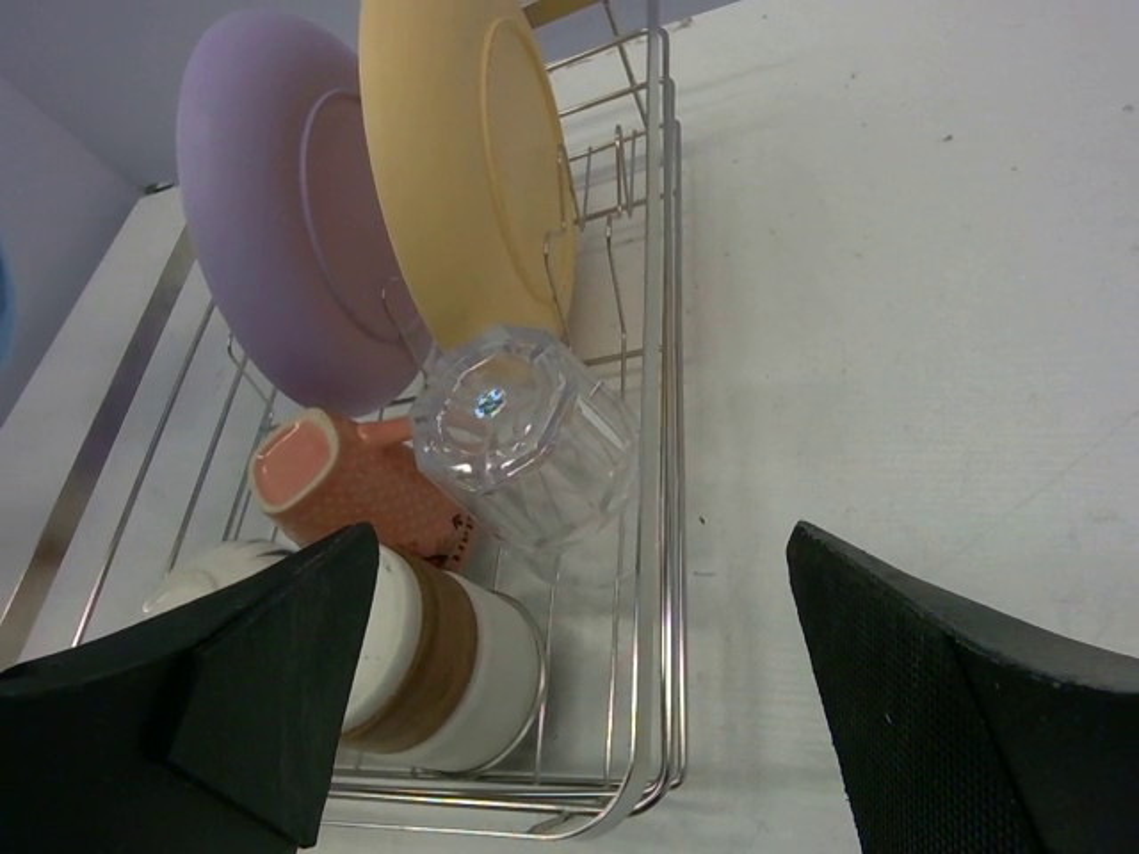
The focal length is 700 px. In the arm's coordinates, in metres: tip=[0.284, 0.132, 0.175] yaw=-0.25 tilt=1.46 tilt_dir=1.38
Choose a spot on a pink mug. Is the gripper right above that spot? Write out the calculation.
Pink mug: at (326, 472)
Going straight down, the gripper lands at: (756, 687)
Gap right in the picture ≈ -0.129 m
Gap up in the picture ≈ 0.067 m
Picture right, in the arm's axes = (cos(yaw), sin(yaw)) = (cos(-0.25), sin(-0.25)) = (0.969, -0.247)
Picture up, in the arm's axes = (-sin(yaw), cos(yaw)) = (0.247, 0.969)
Move = gap right · picture right + gap up · picture up = -0.129 · (0.969, -0.247) + 0.067 · (0.247, 0.969) = (-0.108, 0.097) m
New position = tip + move = (0.284, 0.132) + (-0.108, 0.097) = (0.176, 0.229) m
Length of the move = √((-0.108)² + 0.097²) = 0.145 m
Lined up (within 0.02 m)? 0.145 ≥ 0.02, so no
